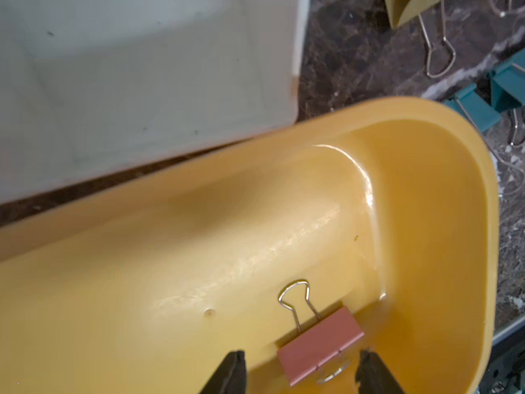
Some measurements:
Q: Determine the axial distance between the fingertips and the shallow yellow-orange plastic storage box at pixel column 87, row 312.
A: 2.8 cm
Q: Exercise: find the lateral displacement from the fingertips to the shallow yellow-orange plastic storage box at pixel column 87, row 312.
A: 9.6 cm to the left
